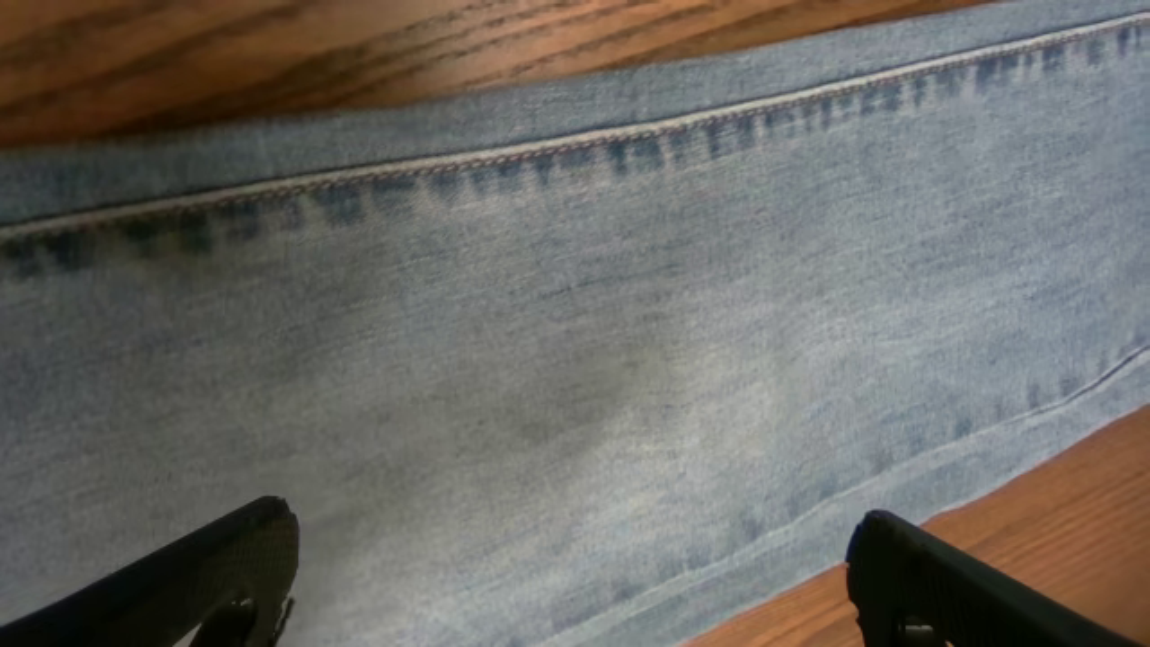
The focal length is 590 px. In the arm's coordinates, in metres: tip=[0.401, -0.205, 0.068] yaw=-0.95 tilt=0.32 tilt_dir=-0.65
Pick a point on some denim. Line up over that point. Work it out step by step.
Denim: pixel (575, 362)
Where the gripper would land: (492, 355)
Error right in the image ≈ 0.025 m
Error up in the image ≈ -0.005 m
Image right, in the arm's axes = (cos(yaw), sin(yaw)) = (cos(-0.95), sin(-0.95)) = (0.582, -0.813)
Image up, in the arm's axes = (-sin(yaw), cos(yaw)) = (0.813, 0.582)
Move = error right × image right + error up × image up = 0.025 × (0.582, -0.813) + (-0.005) × (0.813, 0.582) = (0.010, -0.023) m
New position = tip + move = (0.401, -0.205) + (0.010, -0.023) = (0.411, -0.228) m
Length of the move = √(0.010² + (-0.023)²) = 0.025 m
Lined up before moving (within 0.02 m)? 0.025 ≥ 0.02, so no
